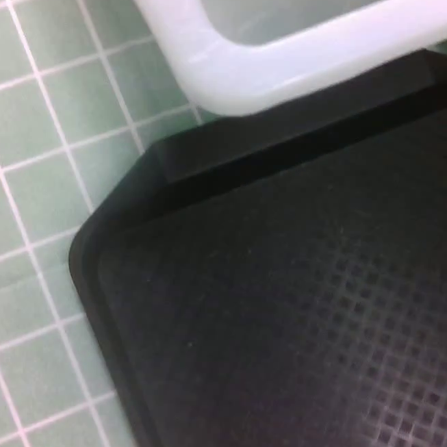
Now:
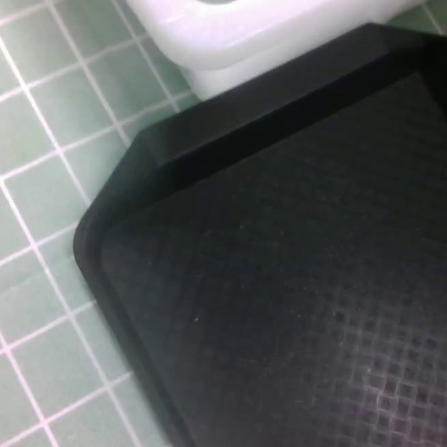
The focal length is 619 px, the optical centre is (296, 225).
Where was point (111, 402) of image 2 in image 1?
[92, 420]
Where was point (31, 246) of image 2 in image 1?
[25, 247]
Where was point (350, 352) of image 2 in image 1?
[346, 397]
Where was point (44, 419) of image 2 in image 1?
[22, 429]
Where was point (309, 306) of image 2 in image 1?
[310, 344]
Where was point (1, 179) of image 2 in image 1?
[1, 171]
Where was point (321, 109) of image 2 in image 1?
[351, 134]
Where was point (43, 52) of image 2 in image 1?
[61, 35]
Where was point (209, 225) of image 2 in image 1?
[215, 246]
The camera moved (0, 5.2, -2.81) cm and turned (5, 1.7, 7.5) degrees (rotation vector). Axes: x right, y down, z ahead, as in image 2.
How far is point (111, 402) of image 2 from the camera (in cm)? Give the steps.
In image 1: (92, 420)
Lens distortion: small
Corrected for the turn = (92, 420) rotated by (-5, -1.7, -7.5) degrees = (96, 511)
Disparity in y = 511 - 402 = 109 px
Pixels from centre = 511 - 225 = 286 px
Depth = (focal length * move down - pixels from centre * move ahead) / disparity = (619 * 5.2 - 286 * (-2.81)) / 109 = (3218.8 - (-803.66)) / 109 = 4022.46 / 109 = 36.9 cm
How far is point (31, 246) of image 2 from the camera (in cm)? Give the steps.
In image 1: (25, 247)
Lens distortion: small
Corrected for the turn = (25, 247) rotated by (-5, -1.7, -7.5) degrees = (9, 339)
Disparity in y = 339 - 246 = 93 px
Pixels from centre = 339 - 225 = 114 px
Depth = (focal length * move down - pixels from centre * move ahead) / disparity = (619 * 5.2 - 114 * (-2.81)) / 93 = (3218.8 - (-320.34)) / 93 = 3539.14 / 93 = 38.1 cm
